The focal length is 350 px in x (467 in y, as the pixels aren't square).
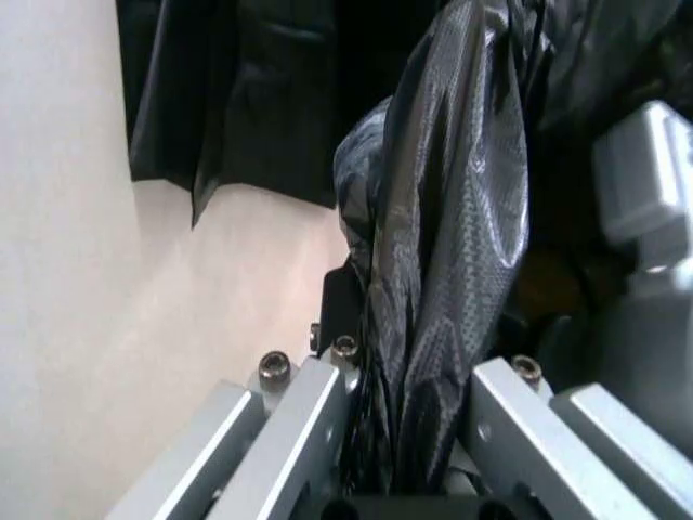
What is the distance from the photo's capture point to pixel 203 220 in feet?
1.173

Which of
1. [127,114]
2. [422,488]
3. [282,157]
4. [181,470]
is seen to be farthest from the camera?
[282,157]

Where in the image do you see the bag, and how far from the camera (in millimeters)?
[455,248], 83 millimeters

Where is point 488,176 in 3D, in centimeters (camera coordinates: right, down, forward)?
(3.6, -1.6, 8.6)

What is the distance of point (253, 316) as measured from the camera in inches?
16.56

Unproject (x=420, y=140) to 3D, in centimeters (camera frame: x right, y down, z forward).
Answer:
(2.0, -2.4, 9.0)

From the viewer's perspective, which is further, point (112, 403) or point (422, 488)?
point (112, 403)

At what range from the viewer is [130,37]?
271 millimetres

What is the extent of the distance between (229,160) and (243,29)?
0.087 meters

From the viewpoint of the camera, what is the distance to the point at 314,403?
74 mm

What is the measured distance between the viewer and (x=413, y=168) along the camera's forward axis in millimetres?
90

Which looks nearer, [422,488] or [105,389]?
[422,488]

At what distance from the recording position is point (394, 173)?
0.312 feet

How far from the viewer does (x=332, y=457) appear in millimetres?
85

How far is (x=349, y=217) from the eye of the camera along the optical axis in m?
0.127

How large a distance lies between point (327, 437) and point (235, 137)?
28.4cm

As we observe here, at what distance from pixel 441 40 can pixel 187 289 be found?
34.3 centimetres
